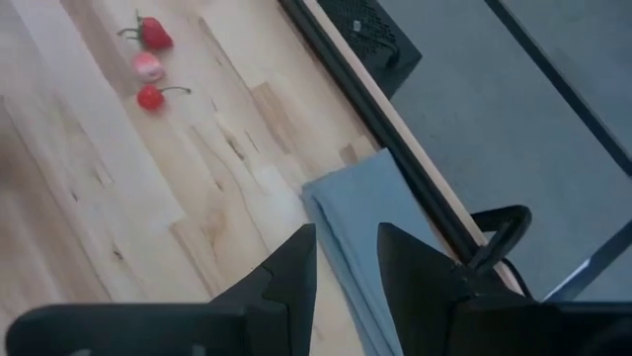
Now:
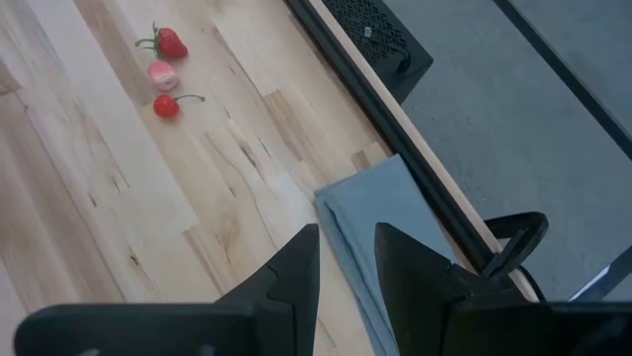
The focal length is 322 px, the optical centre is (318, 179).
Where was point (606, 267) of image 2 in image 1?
[587, 260]
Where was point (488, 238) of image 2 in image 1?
[474, 232]
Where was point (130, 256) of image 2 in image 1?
[114, 251]
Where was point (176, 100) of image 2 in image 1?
[161, 92]
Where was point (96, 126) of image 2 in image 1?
[77, 117]
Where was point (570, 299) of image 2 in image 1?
[552, 291]
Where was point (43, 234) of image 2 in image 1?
[22, 229]
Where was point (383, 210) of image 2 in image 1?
[373, 204]
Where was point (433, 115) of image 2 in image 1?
[421, 110]
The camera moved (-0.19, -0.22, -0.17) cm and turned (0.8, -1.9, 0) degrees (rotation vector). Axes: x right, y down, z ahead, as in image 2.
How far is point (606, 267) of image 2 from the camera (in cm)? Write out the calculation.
In image 1: (587, 260)
Lens distortion: small
With the camera's turn undone = (587, 260) rotated by (-0.8, 1.9, 0) degrees = (607, 267)
Shift in x = 607 − 606 = 1 px, too small to triangulate
Estimated depth ≈ 129.4 cm
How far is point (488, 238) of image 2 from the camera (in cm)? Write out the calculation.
In image 1: (474, 232)
Lens distortion: small
With the camera's turn undone = (474, 232) rotated by (-0.8, 1.9, 0) degrees = (488, 238)
Shift in x = 488 − 488 = 0 px, too small to triangulate
Estimated depth ≈ 35.5 cm
